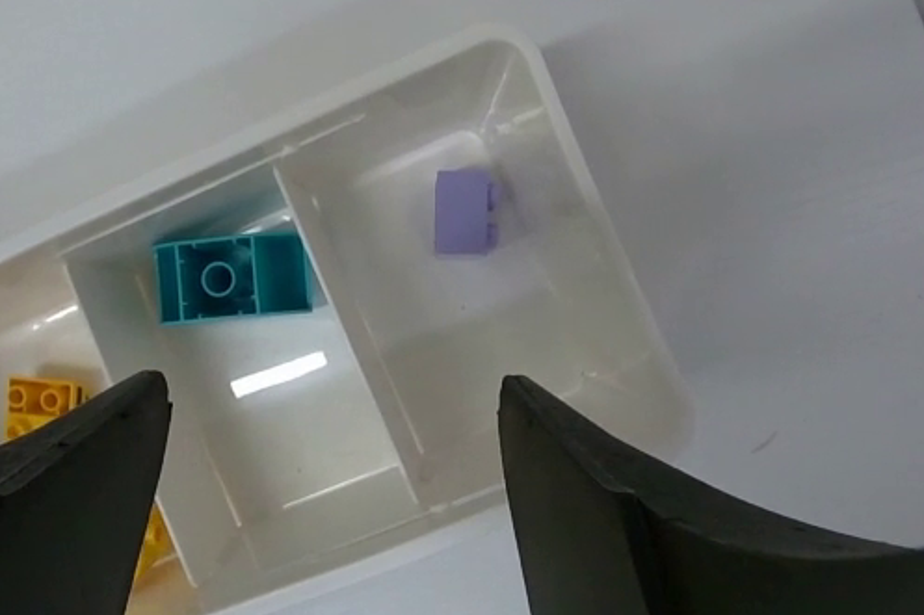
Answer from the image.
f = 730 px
- To put the teal plastic brick at (233, 275) at the wide white plastic tray at (307, 484), which way in the frame must it move? Answer with up or down.
= down
- On the image's horizontal axis, does the square purple brick at (463, 227) fall left or right of the teal plastic brick at (233, 275)?
= right
- Does the width of the square purple brick at (463, 227) fall short of 5 centimetres?
= Yes.
- which direction does the wide white plastic tray at (307, 484) need to be dragged to reach the square purple brick at (463, 227), right or left?
= right
